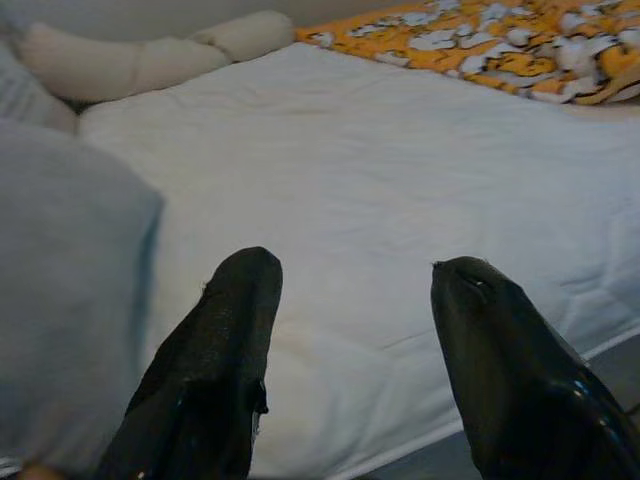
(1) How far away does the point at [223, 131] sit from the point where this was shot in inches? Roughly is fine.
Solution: 32 inches.
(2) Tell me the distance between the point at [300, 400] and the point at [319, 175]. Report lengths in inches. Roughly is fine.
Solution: 14 inches.
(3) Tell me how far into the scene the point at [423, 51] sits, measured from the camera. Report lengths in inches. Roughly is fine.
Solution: 38 inches.
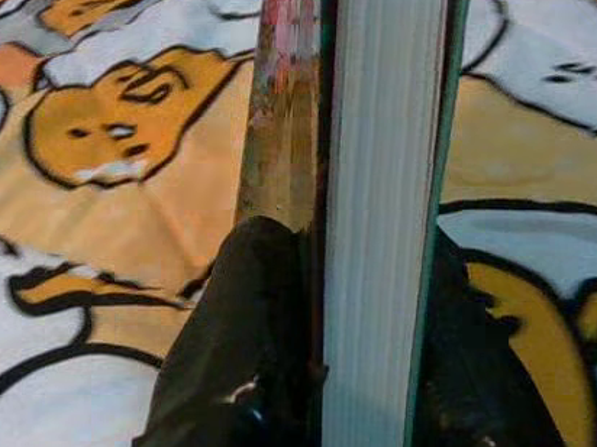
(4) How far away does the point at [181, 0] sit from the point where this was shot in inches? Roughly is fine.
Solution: 18 inches.
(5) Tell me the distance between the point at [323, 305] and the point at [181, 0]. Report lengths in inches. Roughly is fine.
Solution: 17 inches.
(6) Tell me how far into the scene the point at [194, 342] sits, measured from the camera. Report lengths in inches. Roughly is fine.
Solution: 3 inches.
